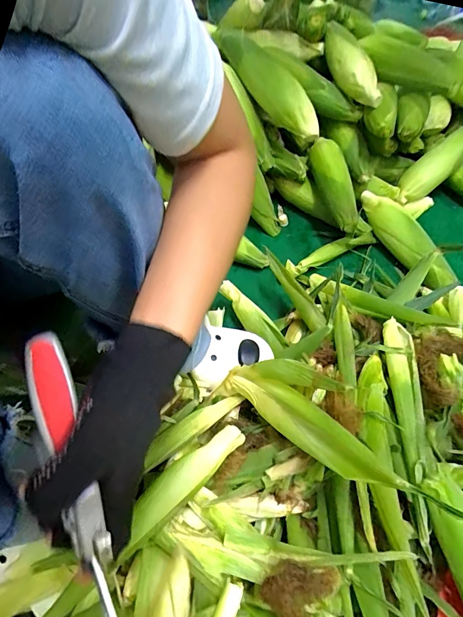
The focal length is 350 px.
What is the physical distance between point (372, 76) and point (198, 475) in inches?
26.37

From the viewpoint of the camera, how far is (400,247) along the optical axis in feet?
2.05

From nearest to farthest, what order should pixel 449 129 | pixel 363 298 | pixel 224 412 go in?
pixel 224 412 → pixel 363 298 → pixel 449 129

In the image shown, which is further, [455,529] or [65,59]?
[455,529]

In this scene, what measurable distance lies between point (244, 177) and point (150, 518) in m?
0.32

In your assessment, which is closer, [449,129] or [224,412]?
[224,412]

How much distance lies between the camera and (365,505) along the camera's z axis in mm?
347

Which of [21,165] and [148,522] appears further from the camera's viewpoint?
[148,522]

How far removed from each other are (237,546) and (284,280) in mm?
356

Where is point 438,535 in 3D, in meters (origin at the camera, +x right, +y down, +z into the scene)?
(0.189, 0.207, 0.322)

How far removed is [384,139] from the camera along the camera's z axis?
0.63 metres

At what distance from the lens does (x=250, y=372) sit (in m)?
0.41

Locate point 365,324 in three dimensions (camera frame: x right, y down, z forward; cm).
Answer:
(19.2, 2.3, 50.6)

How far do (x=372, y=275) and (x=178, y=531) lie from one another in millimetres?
509

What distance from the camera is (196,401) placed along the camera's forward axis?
17.56 inches

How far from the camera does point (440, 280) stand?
0.59 m

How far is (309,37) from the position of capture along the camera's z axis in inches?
28.49

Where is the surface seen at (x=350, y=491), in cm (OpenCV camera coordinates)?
(12.2, 18.8, 36.3)

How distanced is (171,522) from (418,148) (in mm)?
743

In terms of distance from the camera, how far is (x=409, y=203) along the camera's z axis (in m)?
0.72

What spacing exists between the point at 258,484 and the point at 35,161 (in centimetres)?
36.7

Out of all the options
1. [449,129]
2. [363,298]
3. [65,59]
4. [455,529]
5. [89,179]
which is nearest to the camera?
[65,59]

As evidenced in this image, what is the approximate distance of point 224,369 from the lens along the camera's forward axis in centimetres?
48.0
